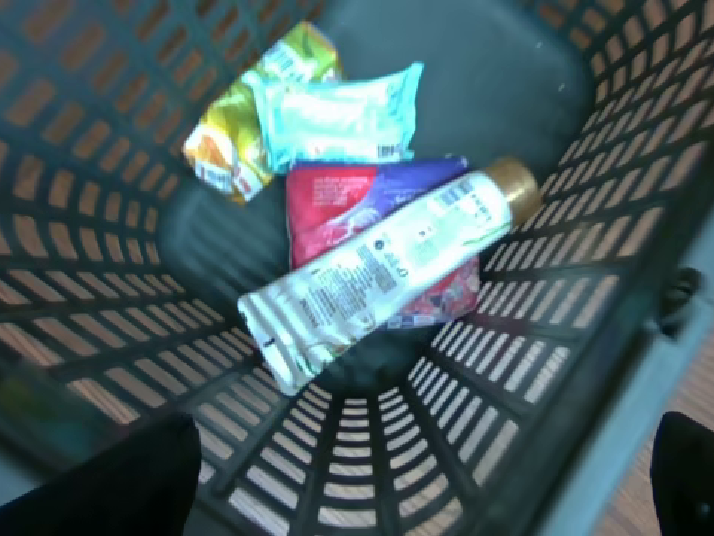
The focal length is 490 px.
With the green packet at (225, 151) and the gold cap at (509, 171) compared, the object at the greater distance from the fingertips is the green packet.
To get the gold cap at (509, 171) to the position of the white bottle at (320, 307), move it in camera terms 12.4 cm left, 8.9 cm down and 1.1 cm back.
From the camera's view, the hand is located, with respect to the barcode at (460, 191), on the left.
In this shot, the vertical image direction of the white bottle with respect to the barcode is down.
